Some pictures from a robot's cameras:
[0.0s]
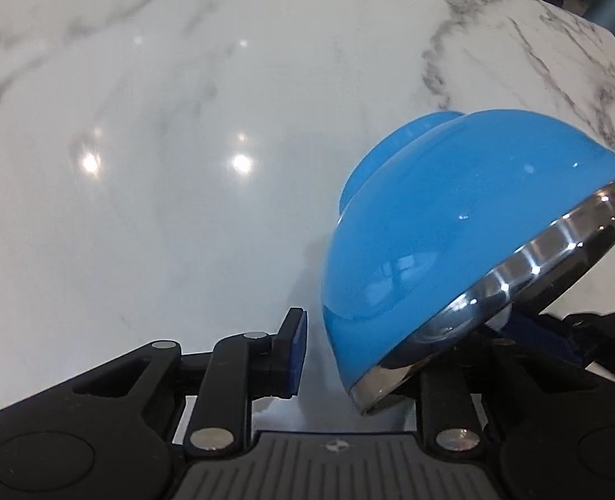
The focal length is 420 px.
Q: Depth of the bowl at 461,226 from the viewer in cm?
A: About 7.8 cm from the camera.
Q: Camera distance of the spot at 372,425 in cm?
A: The depth is 17.2 cm.
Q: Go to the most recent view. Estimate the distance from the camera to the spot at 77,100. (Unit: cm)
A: Around 20.7 cm.
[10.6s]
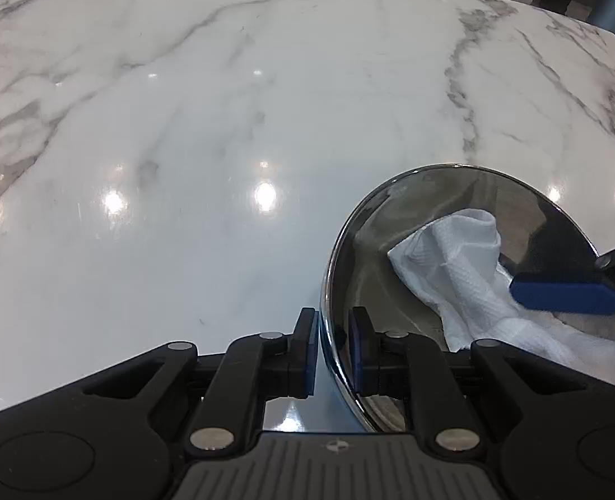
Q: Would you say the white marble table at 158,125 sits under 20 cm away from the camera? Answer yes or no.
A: No.
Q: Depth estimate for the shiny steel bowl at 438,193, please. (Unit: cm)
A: Estimated at 16.4 cm.
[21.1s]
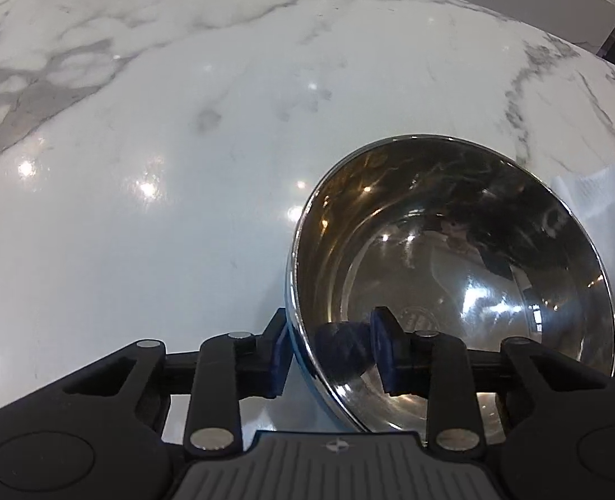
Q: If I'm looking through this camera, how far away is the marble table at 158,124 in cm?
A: Depth: 22.6 cm.
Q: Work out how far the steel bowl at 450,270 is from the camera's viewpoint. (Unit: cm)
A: That's 17.2 cm.
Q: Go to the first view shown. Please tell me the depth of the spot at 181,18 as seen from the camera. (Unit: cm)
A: Somewhere near 25.0 cm.
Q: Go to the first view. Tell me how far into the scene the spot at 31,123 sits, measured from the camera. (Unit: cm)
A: 19.4 cm, roughly.
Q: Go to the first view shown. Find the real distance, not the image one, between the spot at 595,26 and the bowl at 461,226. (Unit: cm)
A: Roughly 61.0 cm in a straight line.
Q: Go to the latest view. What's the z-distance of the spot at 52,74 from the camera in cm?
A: The depth is 23.3 cm.
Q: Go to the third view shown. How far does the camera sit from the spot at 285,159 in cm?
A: Estimated at 22.9 cm.
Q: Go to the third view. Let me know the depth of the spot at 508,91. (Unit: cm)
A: 31.3 cm from the camera.
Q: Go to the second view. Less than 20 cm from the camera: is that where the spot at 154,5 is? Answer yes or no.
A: No.
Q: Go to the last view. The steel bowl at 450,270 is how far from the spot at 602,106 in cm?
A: The distance is about 35.2 cm.
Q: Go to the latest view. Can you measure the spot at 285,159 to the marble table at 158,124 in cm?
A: Somewhere around 7.8 cm.
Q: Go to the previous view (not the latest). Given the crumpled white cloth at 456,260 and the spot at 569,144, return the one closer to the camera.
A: The crumpled white cloth at 456,260.
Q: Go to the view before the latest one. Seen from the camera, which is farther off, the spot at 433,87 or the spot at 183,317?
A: The spot at 433,87 sits farther back.
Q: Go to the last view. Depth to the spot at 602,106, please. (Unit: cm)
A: The camera is 35.0 cm from the spot at 602,106.
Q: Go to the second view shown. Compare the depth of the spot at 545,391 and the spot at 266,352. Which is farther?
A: The spot at 266,352, by depth.
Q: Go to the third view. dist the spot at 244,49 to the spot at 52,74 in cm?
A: Roughly 14.2 cm in a straight line.
